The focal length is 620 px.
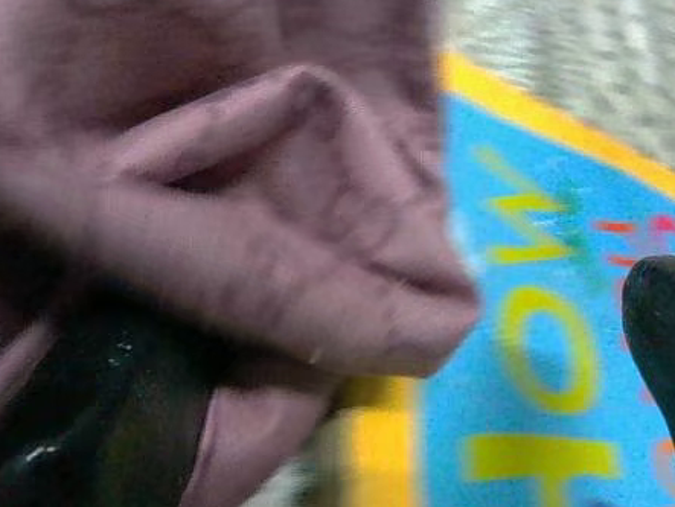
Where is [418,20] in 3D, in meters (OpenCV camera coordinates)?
(0.014, -0.041, 0.106)

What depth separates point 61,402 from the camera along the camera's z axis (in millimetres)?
64

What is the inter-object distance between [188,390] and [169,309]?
13 millimetres

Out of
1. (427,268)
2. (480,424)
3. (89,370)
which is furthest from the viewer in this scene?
(480,424)

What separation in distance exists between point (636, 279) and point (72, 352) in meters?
0.079

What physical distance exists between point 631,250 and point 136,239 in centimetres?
13.8

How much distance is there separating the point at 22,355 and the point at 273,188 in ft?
0.119

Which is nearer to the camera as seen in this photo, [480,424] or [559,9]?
[480,424]

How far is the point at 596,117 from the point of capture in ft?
0.644

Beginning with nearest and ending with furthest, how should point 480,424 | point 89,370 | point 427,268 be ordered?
point 89,370 < point 427,268 < point 480,424

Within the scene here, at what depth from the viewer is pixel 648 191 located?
179mm

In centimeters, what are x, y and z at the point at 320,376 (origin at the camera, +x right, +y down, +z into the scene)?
(-0.2, 1.8, 9.2)

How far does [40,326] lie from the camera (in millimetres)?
76

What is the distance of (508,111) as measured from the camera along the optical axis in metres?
0.162

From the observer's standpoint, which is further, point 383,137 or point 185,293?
point 383,137

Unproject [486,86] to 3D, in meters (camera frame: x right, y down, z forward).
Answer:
(0.040, -0.045, 0.163)

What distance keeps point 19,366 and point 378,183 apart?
0.167 ft

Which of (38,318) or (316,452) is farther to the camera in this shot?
(316,452)

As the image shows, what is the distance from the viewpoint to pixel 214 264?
71mm

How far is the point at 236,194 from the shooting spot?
0.275 feet

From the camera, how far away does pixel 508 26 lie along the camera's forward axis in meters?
0.193

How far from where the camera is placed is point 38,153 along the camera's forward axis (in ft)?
0.230

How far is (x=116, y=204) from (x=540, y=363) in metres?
0.095
